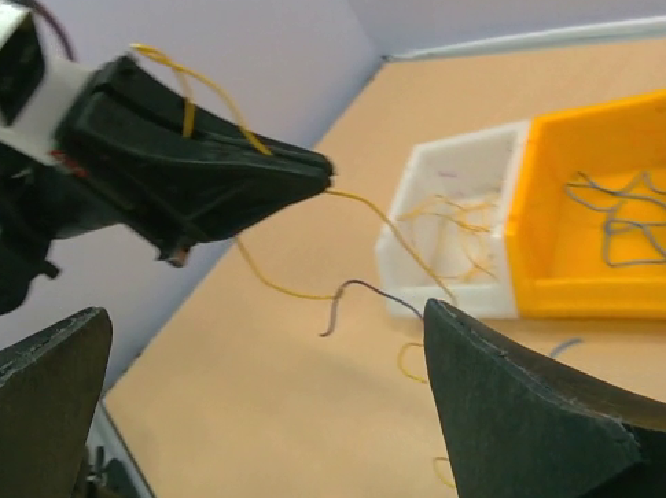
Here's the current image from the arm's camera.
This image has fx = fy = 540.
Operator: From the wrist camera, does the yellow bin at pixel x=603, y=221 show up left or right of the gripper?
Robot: right
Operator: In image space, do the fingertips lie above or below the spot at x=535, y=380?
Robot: above
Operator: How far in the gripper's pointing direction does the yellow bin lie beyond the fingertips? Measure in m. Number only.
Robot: 0.228
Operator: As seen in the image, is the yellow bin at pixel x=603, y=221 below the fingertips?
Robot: no
